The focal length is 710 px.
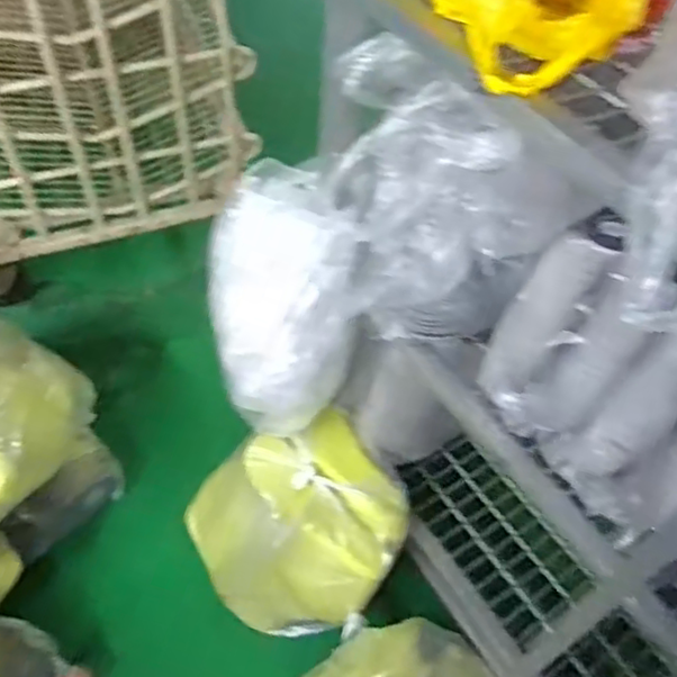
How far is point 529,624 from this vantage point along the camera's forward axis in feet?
3.596

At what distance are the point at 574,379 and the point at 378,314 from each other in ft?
0.803

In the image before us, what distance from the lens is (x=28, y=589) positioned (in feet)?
4.103

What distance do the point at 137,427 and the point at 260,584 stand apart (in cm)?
58.4

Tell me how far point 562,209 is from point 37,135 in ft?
3.405

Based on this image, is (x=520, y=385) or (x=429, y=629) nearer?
(x=520, y=385)

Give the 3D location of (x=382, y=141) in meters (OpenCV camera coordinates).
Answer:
(0.047, -0.215, 0.752)

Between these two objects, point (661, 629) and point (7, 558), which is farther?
point (7, 558)

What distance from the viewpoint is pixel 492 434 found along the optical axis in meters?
0.844

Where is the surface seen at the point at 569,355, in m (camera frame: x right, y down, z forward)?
(0.241, 0.015, 0.750)

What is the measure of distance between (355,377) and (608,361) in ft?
1.574

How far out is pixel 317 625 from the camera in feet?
3.885

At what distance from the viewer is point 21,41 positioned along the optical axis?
3.795 ft

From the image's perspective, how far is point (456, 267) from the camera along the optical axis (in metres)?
0.784

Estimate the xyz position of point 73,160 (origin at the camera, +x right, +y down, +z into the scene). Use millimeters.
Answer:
(-515, -350, 1354)

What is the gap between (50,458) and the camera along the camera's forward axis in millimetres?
1158

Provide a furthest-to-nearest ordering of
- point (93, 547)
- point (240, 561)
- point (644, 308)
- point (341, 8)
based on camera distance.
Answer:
point (93, 547), point (240, 561), point (341, 8), point (644, 308)

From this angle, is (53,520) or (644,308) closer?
(644,308)

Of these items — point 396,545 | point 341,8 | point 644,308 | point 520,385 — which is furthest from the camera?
point 396,545

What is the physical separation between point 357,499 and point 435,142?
1.938 ft

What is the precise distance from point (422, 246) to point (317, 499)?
47.2 centimetres

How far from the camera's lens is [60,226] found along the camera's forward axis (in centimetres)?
144.2

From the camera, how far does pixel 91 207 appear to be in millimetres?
1435
